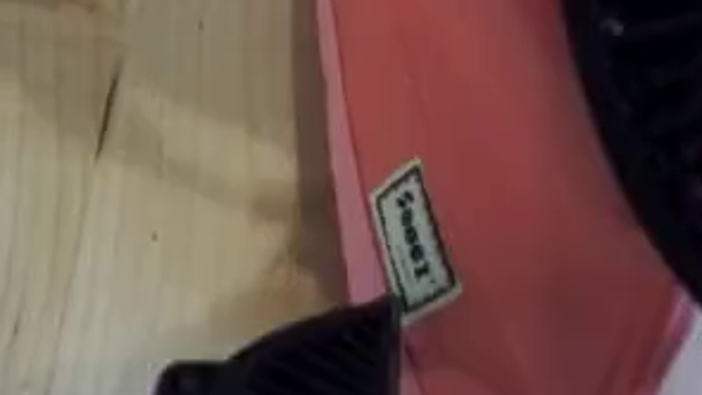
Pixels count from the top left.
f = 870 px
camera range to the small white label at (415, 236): 210 millimeters
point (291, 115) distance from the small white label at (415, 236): 87 millimeters
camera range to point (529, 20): 201 millimeters
